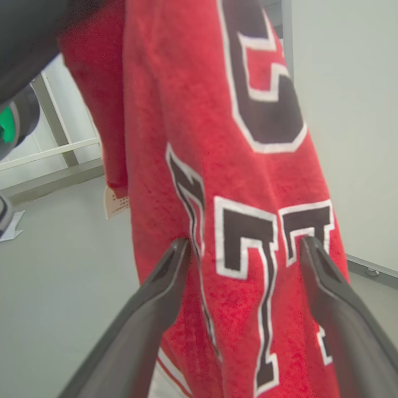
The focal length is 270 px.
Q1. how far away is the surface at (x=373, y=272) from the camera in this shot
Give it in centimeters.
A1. It's 70.5 cm away.

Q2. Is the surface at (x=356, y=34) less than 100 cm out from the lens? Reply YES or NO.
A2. YES

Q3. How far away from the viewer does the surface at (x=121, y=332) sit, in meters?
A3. Looks like 0.066 m.

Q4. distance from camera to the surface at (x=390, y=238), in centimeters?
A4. Depth: 63.8 cm.

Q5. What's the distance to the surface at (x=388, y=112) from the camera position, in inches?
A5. It's about 21.8 in away.

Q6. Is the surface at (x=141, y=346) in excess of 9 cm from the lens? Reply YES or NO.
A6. NO

